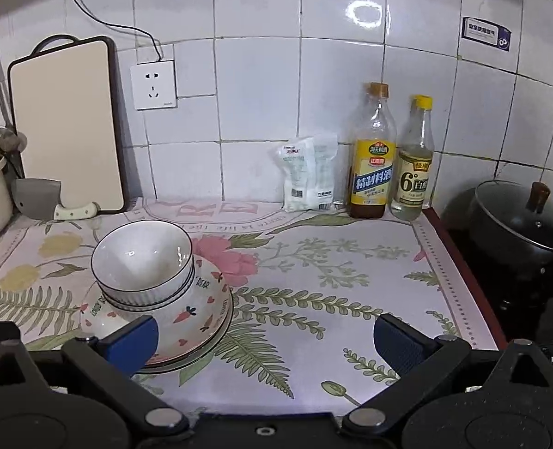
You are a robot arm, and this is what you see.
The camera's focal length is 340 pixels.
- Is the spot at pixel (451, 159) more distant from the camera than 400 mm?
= Yep
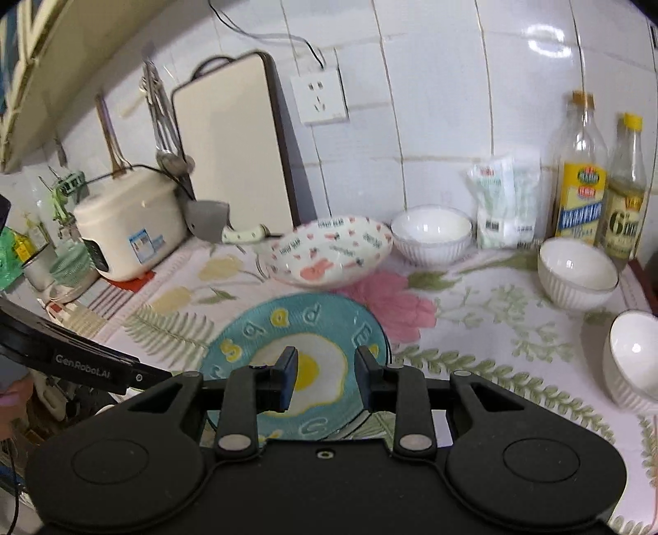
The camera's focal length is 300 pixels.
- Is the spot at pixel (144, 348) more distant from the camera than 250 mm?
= Yep
